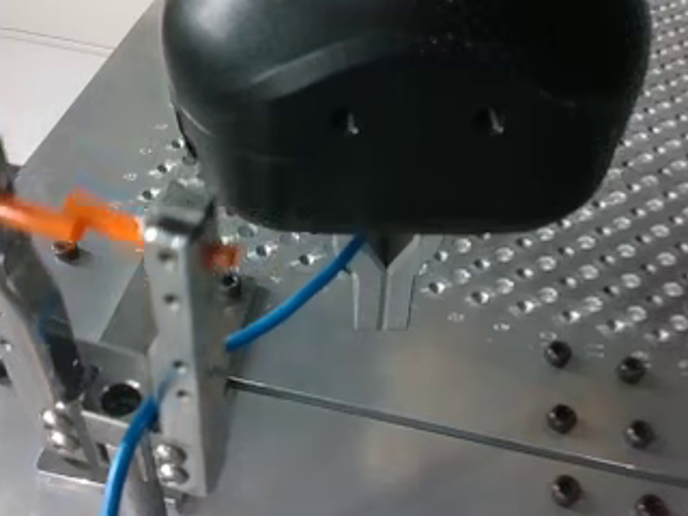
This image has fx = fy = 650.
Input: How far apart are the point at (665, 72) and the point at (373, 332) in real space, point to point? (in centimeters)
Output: 31 centimeters
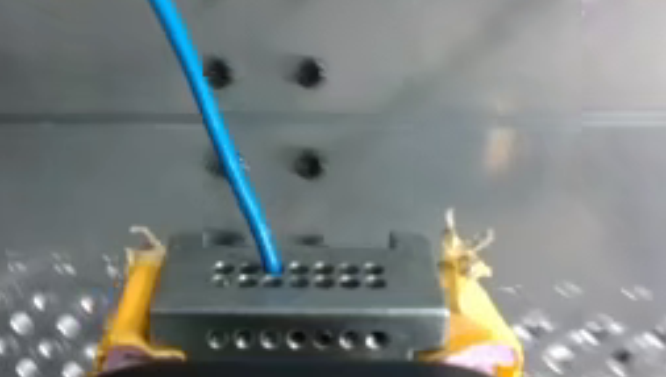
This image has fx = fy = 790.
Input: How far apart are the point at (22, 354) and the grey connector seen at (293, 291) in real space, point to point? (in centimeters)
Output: 23 centimeters
